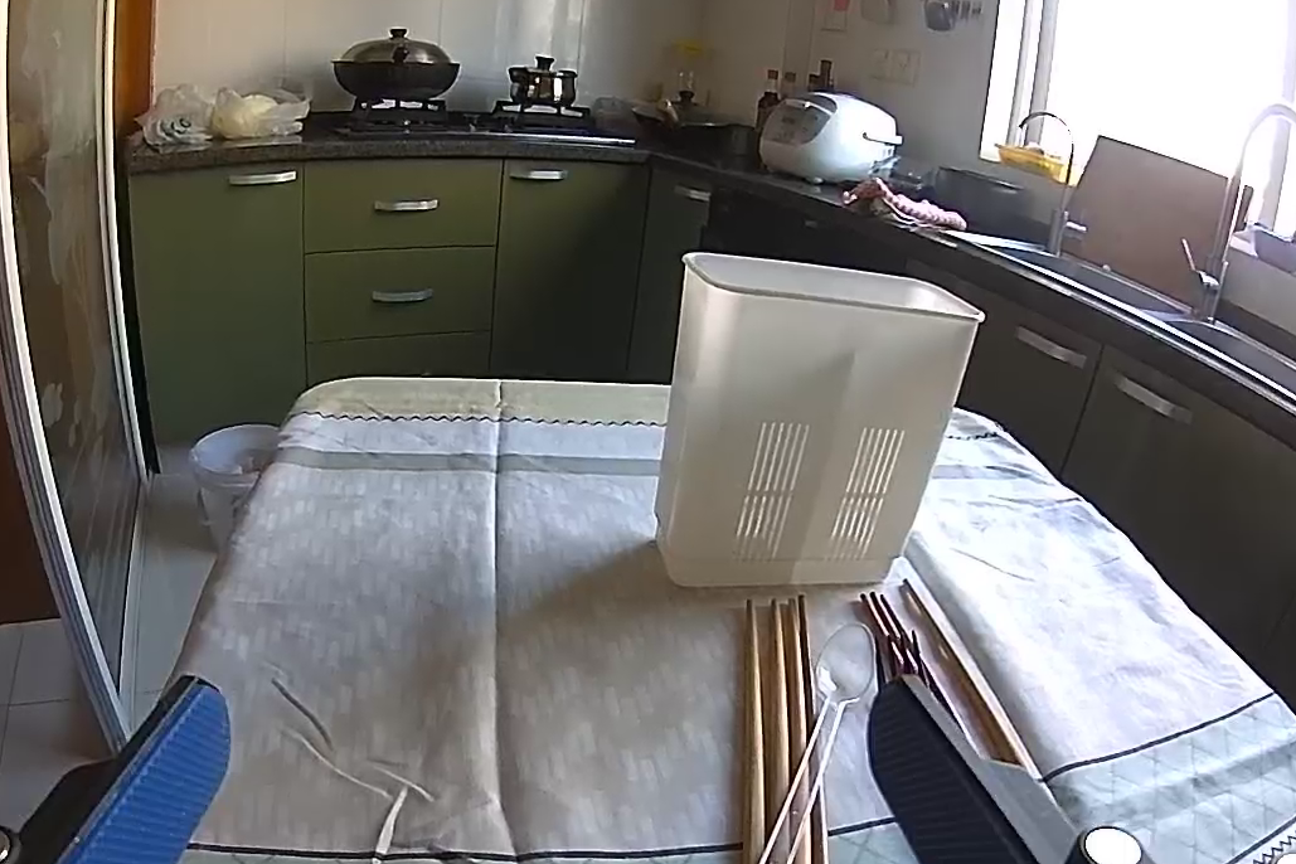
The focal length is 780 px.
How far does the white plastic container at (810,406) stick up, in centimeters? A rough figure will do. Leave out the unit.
16
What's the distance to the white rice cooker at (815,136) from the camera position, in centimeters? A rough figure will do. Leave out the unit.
153
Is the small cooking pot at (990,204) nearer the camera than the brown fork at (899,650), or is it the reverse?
brown fork
